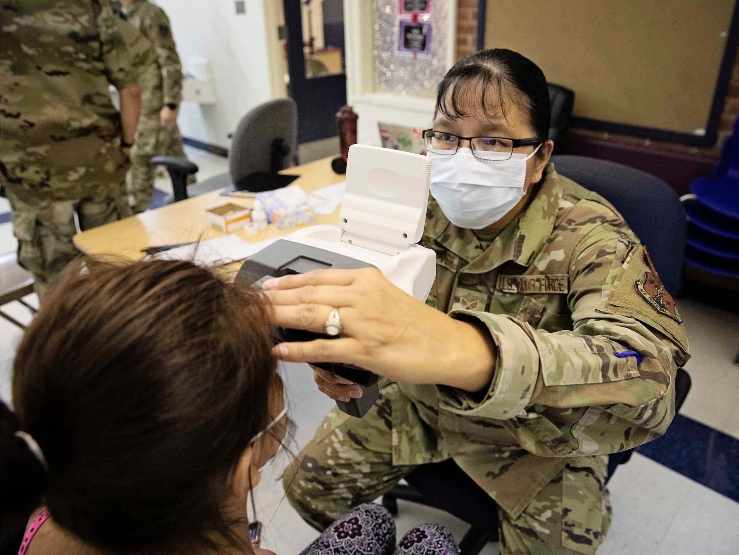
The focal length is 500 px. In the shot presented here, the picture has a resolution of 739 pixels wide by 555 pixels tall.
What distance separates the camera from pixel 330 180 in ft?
7.03

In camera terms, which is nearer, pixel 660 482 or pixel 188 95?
pixel 660 482

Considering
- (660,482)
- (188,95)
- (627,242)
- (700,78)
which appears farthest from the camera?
(188,95)

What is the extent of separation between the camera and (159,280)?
55 cm

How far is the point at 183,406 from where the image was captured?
511 millimetres

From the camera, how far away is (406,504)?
1639 millimetres

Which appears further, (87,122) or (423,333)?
(87,122)

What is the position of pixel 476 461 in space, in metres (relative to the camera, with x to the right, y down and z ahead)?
(0.23, 0.40, 1.10)

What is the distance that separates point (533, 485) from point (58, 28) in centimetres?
204

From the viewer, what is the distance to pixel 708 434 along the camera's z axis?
1.83 meters

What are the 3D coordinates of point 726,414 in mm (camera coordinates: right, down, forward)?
(1352, 518, 1905)

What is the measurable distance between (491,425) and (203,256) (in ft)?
3.04

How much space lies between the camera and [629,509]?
1.57 metres

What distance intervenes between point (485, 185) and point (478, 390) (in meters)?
0.55

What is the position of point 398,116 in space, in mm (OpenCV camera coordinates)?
(97, -540, 1672)

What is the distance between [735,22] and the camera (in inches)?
84.7

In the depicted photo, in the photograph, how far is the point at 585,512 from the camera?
1.01 metres

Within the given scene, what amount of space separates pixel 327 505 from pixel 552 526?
0.53 metres

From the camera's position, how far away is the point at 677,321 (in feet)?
2.81

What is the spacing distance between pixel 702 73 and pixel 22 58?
9.22 feet

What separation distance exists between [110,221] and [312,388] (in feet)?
3.73

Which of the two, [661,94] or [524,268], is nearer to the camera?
[524,268]

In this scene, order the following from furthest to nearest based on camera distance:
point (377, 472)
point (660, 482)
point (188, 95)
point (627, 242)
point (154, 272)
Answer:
1. point (188, 95)
2. point (660, 482)
3. point (377, 472)
4. point (627, 242)
5. point (154, 272)
